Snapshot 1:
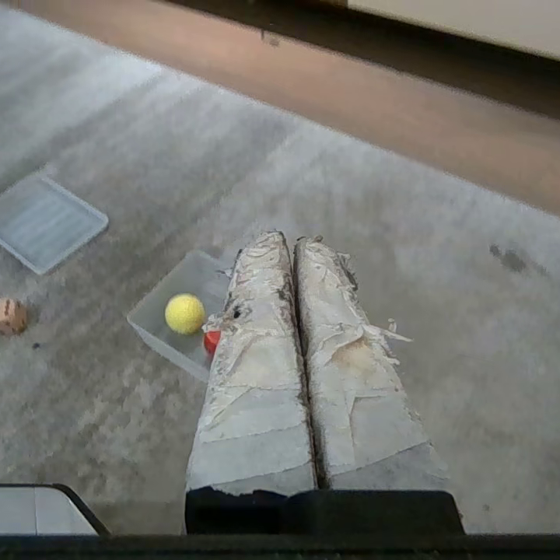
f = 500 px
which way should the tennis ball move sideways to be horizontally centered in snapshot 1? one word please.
right
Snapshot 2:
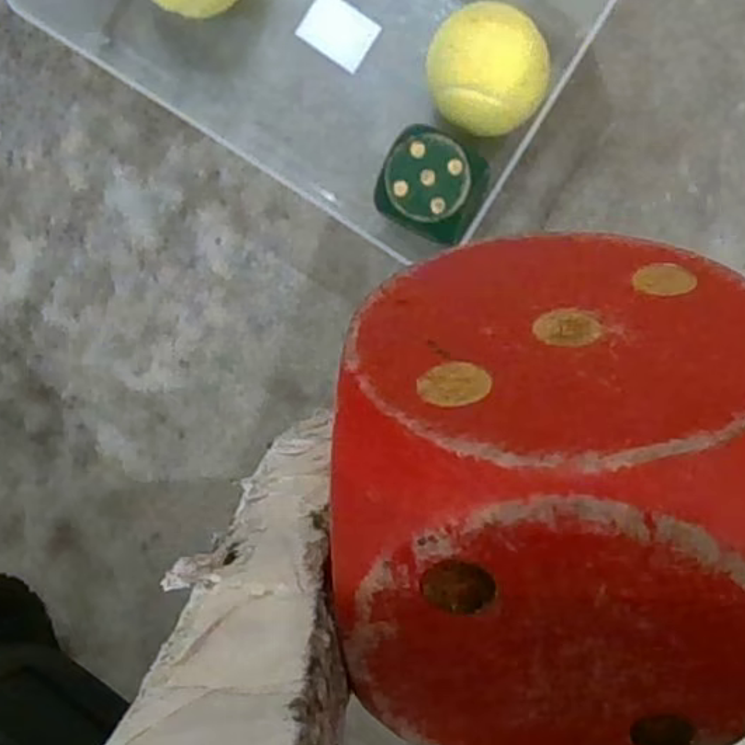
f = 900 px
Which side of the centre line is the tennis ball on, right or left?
right
